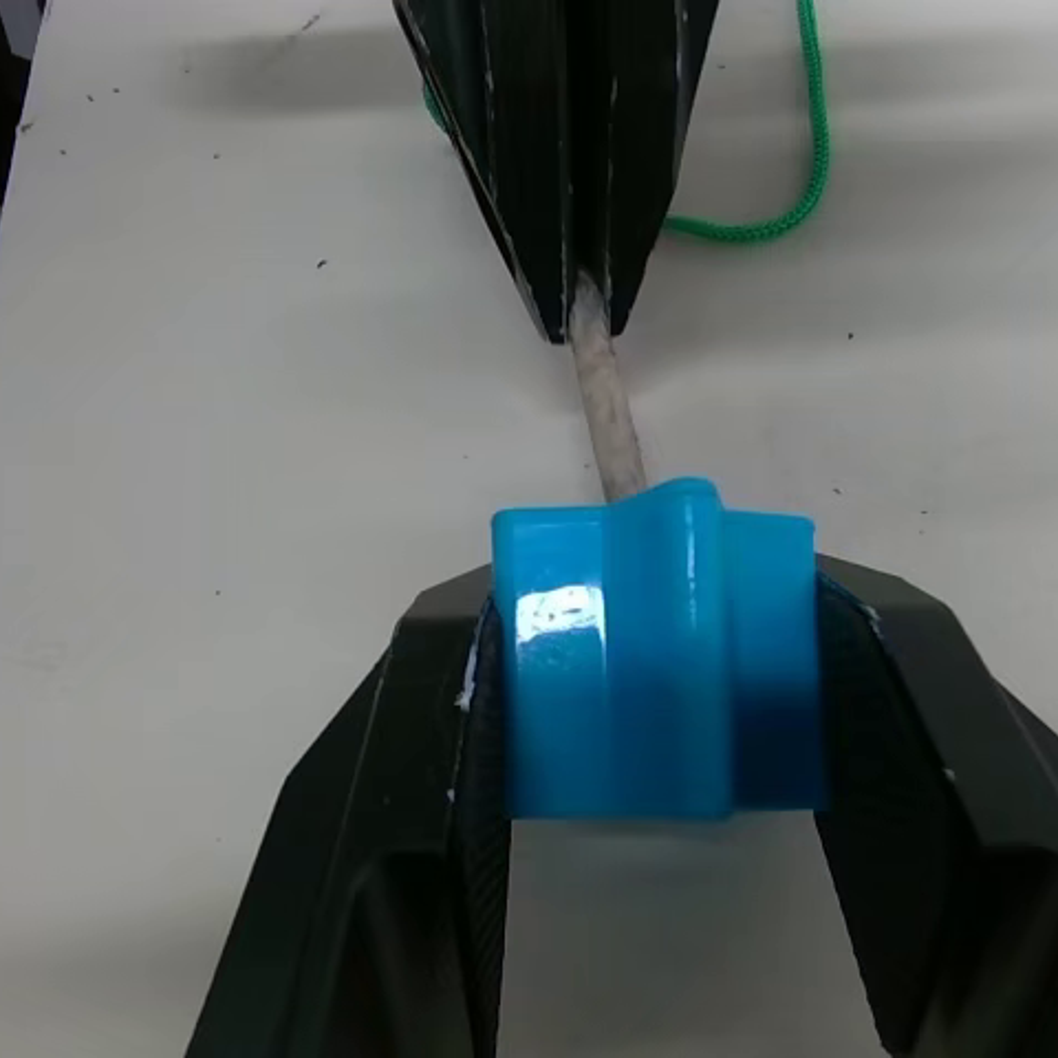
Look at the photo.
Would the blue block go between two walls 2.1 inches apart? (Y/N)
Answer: Y
